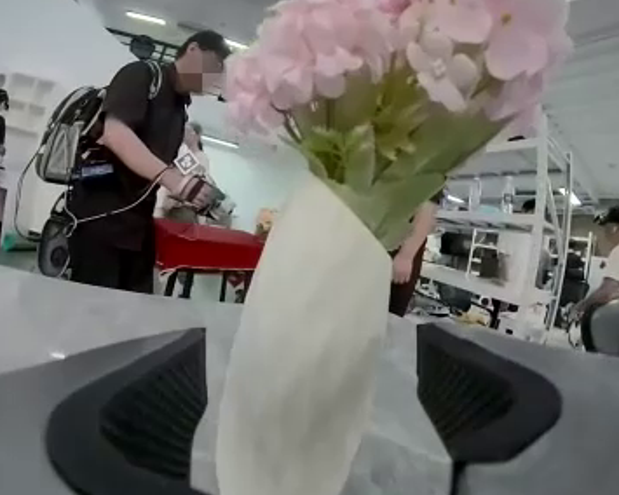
- How do the spot at pixel 234,178 and the spot at pixel 170,183 compare, which is closer to the camera?
- The spot at pixel 170,183.
- Please tell me the depth of the spot at pixel 251,189 as seen from the camera. Answer in centimeters.
- 585 centimetres.
- Measure the spot at pixel 170,183 to the spot at pixel 422,316, straight line. Answer in centimeters.
- 190 centimetres.
- Figure out whether the spot at pixel 119,16 or the spot at pixel 91,60 is nearer the camera.
- The spot at pixel 91,60.
- Estimate the distance between the camera and the spot at pixel 77,290. Answer in centimeters.
- 36 centimetres.
- distance the spot at pixel 251,189 and the spot at pixel 234,178
Answer in centimeters.
- 48 centimetres.
- How far is it from the spot at pixel 119,16 over to the spot at pixel 77,290 in centimeters?
- 887 centimetres.
- I want to know how far the spot at pixel 422,316 is from the camera. Answer in centimeters.
- 193 centimetres.
